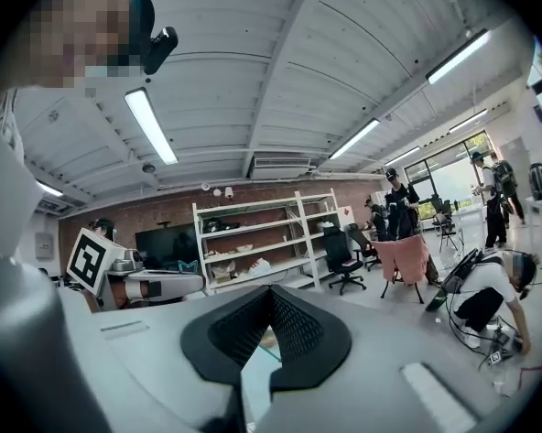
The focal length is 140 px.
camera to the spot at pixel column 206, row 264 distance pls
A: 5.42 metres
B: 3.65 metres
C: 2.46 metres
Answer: C: 2.46 metres
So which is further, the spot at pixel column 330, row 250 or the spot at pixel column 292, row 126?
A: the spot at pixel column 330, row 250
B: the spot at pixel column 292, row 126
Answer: A: the spot at pixel column 330, row 250
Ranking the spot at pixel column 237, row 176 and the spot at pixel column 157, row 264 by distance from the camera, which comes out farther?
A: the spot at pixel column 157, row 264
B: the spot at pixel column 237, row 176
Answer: B: the spot at pixel column 237, row 176
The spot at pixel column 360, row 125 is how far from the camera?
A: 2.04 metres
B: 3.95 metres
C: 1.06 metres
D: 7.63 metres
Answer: A: 2.04 metres
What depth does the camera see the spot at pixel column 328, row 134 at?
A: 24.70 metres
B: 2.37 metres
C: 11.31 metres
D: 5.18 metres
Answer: B: 2.37 metres
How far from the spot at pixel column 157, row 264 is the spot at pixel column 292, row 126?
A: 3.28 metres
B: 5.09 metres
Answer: A: 3.28 metres
